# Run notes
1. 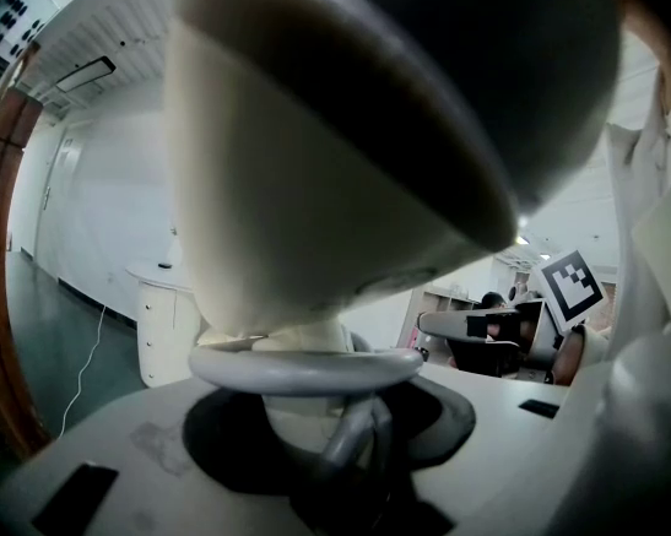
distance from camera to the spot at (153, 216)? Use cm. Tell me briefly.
Around 106.7 centimeters.
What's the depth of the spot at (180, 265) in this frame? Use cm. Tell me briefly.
Depth: 96.0 centimeters.
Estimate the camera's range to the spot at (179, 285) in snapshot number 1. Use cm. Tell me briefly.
Somewhere near 69.8 centimeters.
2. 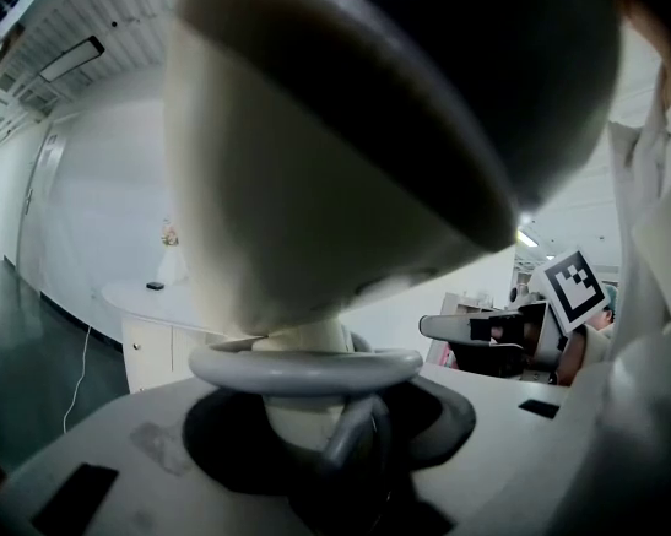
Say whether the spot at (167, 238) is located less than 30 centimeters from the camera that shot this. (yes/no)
no
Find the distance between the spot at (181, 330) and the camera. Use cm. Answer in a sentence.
That's 54.6 centimeters.
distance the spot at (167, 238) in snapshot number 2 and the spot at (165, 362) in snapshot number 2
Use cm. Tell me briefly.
Approximately 54.0 centimeters.
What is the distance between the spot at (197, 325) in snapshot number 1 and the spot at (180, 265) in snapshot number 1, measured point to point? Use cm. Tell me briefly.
Close to 40.7 centimeters.
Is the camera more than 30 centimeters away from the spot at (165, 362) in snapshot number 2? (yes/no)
yes
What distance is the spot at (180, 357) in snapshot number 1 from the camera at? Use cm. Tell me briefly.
Around 75.9 centimeters.
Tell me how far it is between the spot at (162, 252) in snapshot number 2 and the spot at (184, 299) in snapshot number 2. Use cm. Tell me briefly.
approx 30.5 centimeters
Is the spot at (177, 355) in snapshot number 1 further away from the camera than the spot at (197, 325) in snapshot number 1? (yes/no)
no
